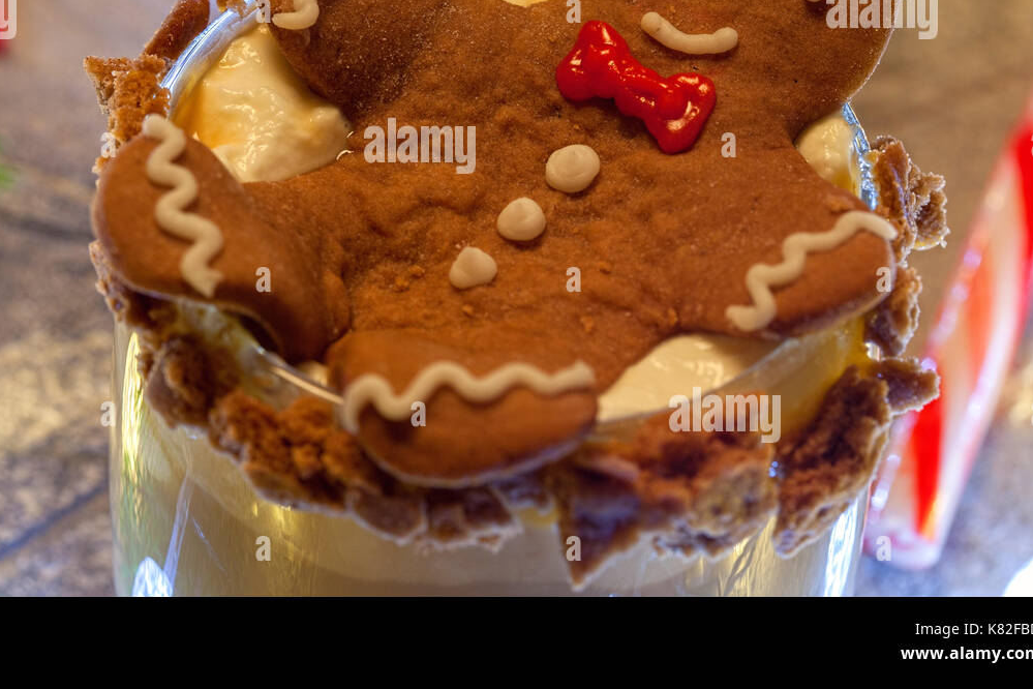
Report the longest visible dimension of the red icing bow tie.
16 millimetres.

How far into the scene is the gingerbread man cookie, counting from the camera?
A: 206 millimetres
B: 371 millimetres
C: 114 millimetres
A

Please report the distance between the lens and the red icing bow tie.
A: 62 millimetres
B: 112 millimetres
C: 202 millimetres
C

